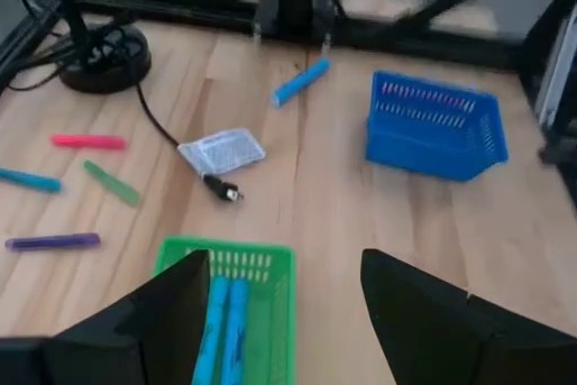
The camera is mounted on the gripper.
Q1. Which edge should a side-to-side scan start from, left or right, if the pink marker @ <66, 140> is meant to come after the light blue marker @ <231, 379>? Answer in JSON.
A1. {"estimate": "right"}

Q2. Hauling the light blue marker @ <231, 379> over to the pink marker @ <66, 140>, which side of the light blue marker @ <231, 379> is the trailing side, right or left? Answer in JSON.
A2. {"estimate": "right"}

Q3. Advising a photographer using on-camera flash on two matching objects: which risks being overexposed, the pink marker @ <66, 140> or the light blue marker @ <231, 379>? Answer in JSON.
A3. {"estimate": "the light blue marker"}

